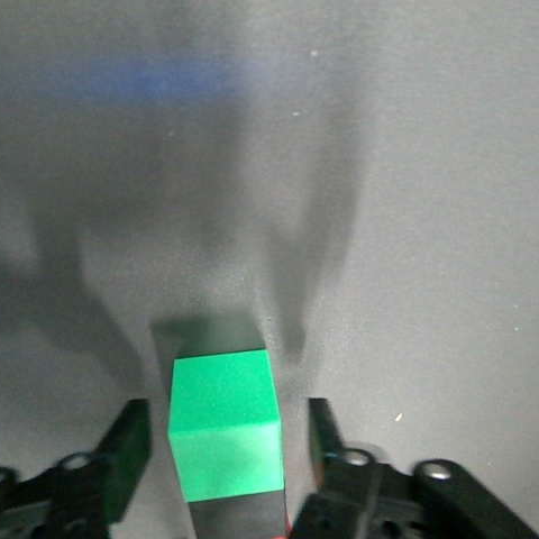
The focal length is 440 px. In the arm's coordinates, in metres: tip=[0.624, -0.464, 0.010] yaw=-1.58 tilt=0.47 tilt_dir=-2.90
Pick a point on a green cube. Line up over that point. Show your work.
Green cube: pixel (224, 429)
Where the gripper would land: (228, 438)
Error right in the picture ≈ -0.001 m
Error up in the picture ≈ 0.029 m
Picture right, in the arm's axes = (cos(yaw), sin(yaw)) = (cos(-1.58), sin(-1.58)) = (-0.009, -1.000)
Picture up, in the arm's axes = (-sin(yaw), cos(yaw)) = (1.000, -0.009)
Move = error right × picture right + error up × picture up = -0.001 × (-0.009, -1.000) + 0.029 × (1.000, -0.009) = (0.029, 0.001) m
Goal = tip + move = (0.624, -0.464) + (0.029, 0.001) = (0.653, -0.463) m
Length of the move = √(0.029² + 0.001²) = 0.029 m
Lined up already (within 0.02 m)? 0.029 ≥ 0.02, so no
